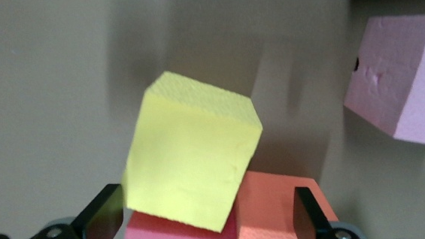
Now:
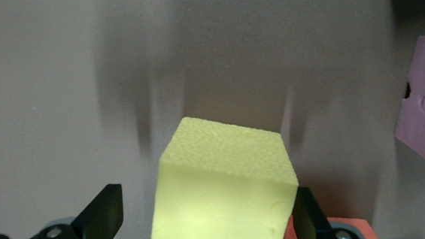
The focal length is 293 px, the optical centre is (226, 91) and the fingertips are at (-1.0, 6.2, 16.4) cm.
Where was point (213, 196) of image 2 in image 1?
[188, 131]
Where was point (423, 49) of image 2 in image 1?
[371, 28]
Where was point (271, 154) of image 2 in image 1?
[242, 108]
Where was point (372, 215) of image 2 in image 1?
[320, 175]
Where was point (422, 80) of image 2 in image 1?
[368, 53]
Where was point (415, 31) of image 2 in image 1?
[366, 13]
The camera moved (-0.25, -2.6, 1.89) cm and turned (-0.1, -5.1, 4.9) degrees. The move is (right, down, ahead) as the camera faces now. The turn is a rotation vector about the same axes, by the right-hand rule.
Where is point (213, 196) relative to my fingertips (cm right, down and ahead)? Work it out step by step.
In image 1: (188, 131)
Lens distortion: small
Without the rotation = (188, 131) rotated by (0.1, 5.1, -4.9) degrees = (218, 132)
Parallax in y = 132 - 196 = -64 px
Pixels from centre = 132 - 91 = 41 px
Depth = (focal length × move down - pixels from centre × move ahead) / parallax = (293 × (-2.6) - 41 × 1.89) / (-64) = (-761.8 - 77.49) / (-64) = -839.29 / (-64) = 13.1 cm
Right of the camera = (x - centre x) × depth / focal length = (213 - 226) × 13.1 / 293 = -0.6 cm
Down from the camera = (y - centre y) × depth / focal length = (196 - 91) × 13.1 / 293 = 4.7 cm
From the fingertips = (right, down, depth) - fingertips = (-0.6, 4.7, 13.1) - (-1.0, 6.2, 16.4) = (0.4, -1.5, -3.3) cm
Between the fingers? maybe
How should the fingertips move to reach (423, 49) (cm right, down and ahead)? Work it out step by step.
In image 1: (371, 28)
Lens distortion: small
Without the rotation = (371, 28) rotated by (0.1, 5.1, -4.9) degrees = (399, 10)
Parallax in y = 10 - 49 = -39 px
Pixels from centre = 10 - 91 = -81 px
Depth = (focal length × move down - pixels from centre × move ahead) / parallax = (293 × (-2.6) - (-81) × 1.89) / (-39) = (-761.8 - (-153.09)) / (-39) = -608.71 / (-39) = 15.6 cm
Right of the camera ≈ 10.7 cm
Down from the camera ≈ -2.3 cm
From the fingertips = (right, down, depth) - fingertips = (10.7, -2.3, 15.6) - (-1.0, 6.2, 16.4) = (11.7, -8.5, -0.8) cm
Between the fingers? no
